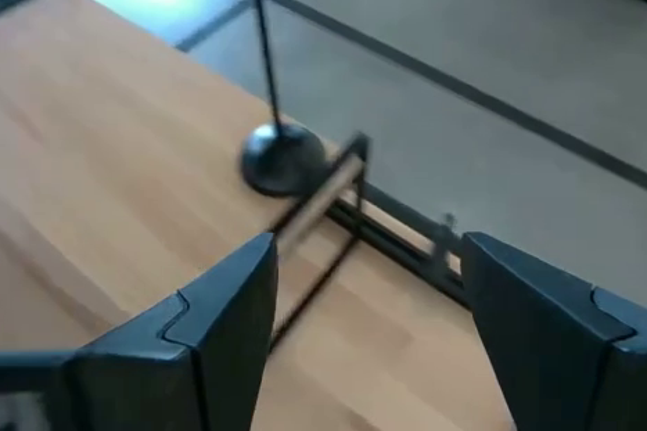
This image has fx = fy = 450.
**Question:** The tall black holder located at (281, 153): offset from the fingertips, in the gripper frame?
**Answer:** Left 5.3cm, down 4.6cm and forward 23.6cm

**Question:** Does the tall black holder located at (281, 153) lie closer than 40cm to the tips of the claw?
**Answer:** Yes

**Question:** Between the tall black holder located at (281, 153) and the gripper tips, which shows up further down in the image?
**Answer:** The gripper tips

